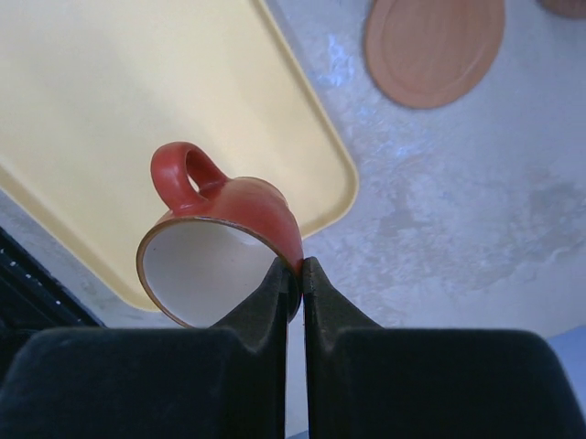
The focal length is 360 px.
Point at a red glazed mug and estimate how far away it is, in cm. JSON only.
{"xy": [208, 253], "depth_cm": 16.5}
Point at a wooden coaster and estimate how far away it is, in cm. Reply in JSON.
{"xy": [430, 49], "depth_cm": 23.2}
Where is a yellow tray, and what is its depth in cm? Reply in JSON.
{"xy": [106, 81], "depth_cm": 23.3}
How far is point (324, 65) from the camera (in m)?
0.239
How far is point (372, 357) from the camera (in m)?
0.033
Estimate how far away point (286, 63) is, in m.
0.234
